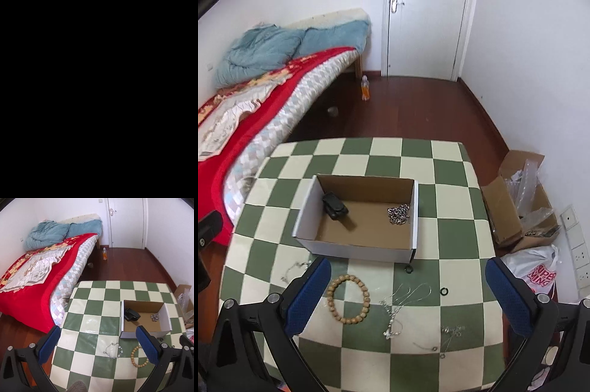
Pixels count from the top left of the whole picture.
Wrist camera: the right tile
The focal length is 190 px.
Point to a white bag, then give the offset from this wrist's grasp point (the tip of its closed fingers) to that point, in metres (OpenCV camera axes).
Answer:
[534,268], offset (0.520, 0.231, 0.391)

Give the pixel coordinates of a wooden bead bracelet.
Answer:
(348, 298)

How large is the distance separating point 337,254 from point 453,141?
1159mm

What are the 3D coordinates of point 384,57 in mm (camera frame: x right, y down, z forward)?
(-154, -1657, 1768)

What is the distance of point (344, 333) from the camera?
22.4 centimetres

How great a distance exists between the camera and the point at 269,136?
0.52 m

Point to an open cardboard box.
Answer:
(309,222)

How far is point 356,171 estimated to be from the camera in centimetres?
41.2

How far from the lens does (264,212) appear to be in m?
0.35

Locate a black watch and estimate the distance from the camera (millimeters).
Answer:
(334, 206), 296 millimeters

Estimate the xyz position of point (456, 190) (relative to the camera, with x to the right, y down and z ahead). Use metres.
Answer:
(0.134, -0.014, 0.384)

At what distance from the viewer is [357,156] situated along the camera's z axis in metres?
0.44

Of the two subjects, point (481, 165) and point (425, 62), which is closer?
point (481, 165)

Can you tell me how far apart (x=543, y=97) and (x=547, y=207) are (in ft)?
1.95

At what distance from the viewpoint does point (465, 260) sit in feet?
0.97

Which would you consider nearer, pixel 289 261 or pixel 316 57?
pixel 289 261

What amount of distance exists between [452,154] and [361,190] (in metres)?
0.25

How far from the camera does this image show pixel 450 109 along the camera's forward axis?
1.48 metres

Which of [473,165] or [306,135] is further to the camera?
[306,135]

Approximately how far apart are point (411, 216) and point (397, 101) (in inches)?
59.51

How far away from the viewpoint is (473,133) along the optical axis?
4.194 ft

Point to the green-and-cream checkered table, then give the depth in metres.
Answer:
(450, 199), 0.370 metres

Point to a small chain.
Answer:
[450, 332]
